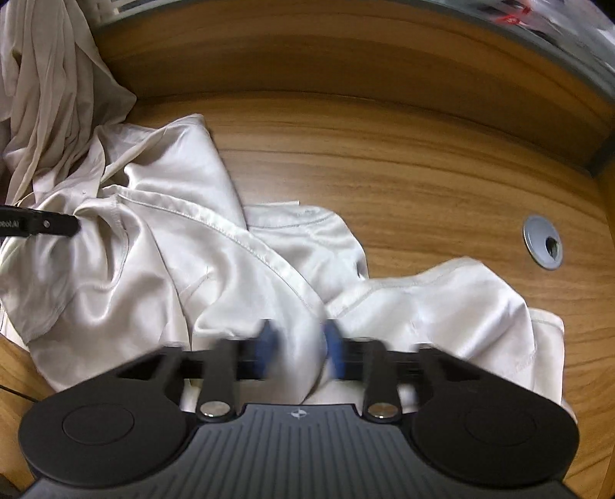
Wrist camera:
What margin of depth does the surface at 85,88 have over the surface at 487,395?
about 0.211 metres
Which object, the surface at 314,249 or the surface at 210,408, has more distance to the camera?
the surface at 314,249
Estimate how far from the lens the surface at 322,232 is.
about 0.227 metres
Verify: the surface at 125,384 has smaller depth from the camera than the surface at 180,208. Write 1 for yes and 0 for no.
1
